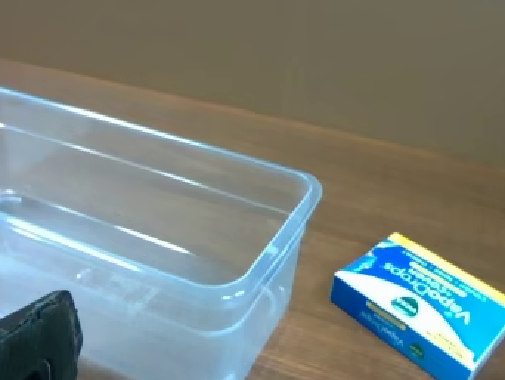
Looking at the picture, what's the actual width of the blue box @ x=426, y=306? Measure in centimetres.
roughly 11.0 cm
